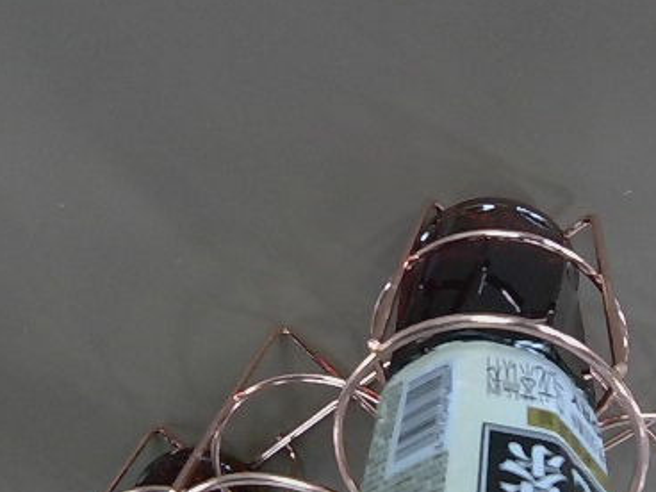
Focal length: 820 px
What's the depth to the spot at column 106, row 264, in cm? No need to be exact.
36 centimetres.

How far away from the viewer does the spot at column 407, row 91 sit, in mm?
Roughly 307 millimetres from the viewpoint.

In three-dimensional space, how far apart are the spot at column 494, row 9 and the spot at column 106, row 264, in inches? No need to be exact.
Looks like 8 inches.

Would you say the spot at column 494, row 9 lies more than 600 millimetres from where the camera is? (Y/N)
N

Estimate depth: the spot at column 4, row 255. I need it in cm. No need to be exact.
Depth: 37 centimetres.

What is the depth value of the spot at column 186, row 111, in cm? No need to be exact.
Estimated at 33 centimetres.

